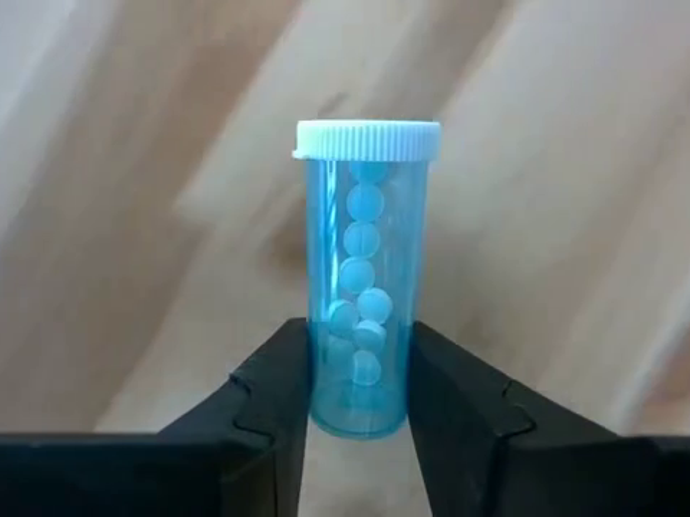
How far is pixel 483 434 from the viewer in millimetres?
65

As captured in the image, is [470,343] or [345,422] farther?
[470,343]

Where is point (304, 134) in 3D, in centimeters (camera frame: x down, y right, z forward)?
(-2.2, -0.7, 8.3)

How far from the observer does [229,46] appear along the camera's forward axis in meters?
0.107

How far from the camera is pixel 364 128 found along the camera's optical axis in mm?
78

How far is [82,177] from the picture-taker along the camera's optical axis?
4.07 inches

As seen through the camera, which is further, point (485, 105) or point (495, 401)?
point (485, 105)

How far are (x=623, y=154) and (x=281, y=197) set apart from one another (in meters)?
0.089

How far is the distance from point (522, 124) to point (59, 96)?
110 mm

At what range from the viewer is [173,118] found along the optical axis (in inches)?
4.17

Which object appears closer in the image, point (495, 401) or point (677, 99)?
point (495, 401)

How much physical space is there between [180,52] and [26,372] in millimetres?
82

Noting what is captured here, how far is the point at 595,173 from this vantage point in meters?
0.123

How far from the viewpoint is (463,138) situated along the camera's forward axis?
0.117 metres

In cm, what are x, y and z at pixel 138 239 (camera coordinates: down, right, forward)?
(-0.5, -4.8, 10.6)

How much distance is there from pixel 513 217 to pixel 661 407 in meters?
0.067

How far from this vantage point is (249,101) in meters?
0.108
